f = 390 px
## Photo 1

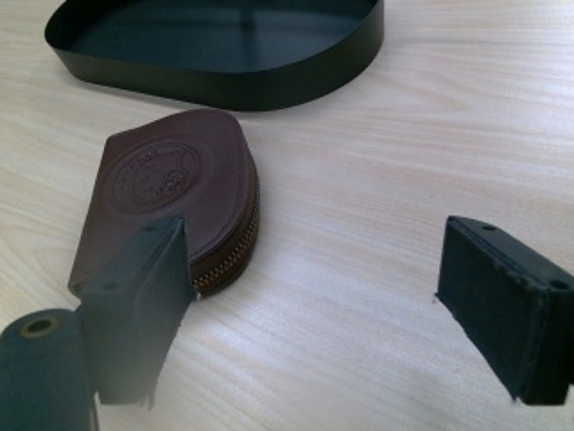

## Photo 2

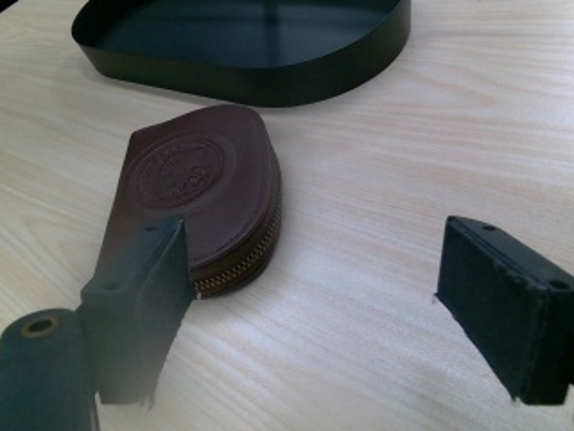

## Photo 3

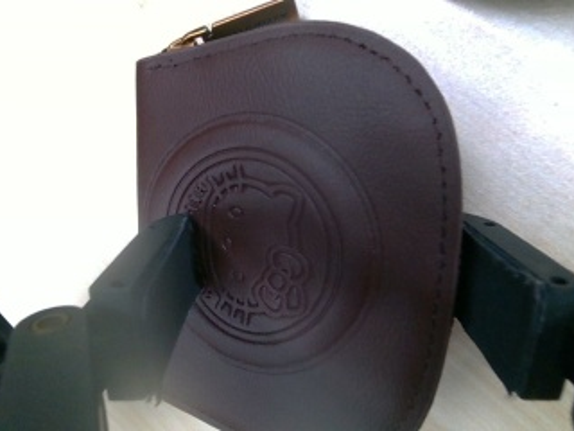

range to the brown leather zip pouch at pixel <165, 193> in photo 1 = 18 cm
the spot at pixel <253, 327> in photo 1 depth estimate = 17 cm
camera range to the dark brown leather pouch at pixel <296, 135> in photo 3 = 9 cm
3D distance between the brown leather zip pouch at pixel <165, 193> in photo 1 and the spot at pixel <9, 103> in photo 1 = 24 cm
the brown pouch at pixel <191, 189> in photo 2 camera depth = 18 cm
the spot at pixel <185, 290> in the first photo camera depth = 11 cm
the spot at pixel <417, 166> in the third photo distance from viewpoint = 8 cm
